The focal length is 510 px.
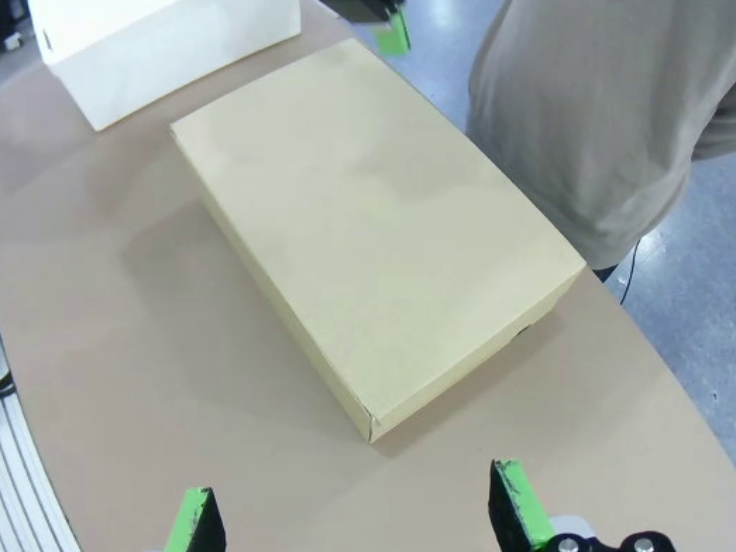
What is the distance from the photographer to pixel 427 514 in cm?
40.2

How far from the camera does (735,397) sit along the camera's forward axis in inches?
45.44

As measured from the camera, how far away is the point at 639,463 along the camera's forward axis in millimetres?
392

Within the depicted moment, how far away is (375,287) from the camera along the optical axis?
36.2cm

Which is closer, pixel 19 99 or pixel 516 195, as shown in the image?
pixel 516 195

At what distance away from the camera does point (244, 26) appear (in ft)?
1.894

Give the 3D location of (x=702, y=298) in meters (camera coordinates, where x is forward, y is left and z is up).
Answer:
(1.281, -0.974, -0.048)

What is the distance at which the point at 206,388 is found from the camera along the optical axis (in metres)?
0.474

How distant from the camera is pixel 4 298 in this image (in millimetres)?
546

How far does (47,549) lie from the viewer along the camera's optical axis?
1.399 feet

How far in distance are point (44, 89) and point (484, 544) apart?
913 mm

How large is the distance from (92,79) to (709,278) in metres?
1.565

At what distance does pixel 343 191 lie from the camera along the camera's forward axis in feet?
1.310

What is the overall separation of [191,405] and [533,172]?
0.446 meters

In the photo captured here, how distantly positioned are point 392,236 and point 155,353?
286 millimetres

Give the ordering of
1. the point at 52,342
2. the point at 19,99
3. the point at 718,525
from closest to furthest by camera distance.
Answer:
the point at 718,525, the point at 52,342, the point at 19,99

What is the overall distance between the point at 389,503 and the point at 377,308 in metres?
0.179

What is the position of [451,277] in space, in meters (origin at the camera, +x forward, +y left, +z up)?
(0.360, -0.059, -0.001)

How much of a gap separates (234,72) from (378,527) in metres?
0.575

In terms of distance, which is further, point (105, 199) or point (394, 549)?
point (105, 199)

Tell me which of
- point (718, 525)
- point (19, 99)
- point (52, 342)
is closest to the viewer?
point (718, 525)

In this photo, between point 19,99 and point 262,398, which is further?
point 19,99

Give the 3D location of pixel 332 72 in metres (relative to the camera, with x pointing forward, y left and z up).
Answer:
(0.460, 0.032, 0.191)
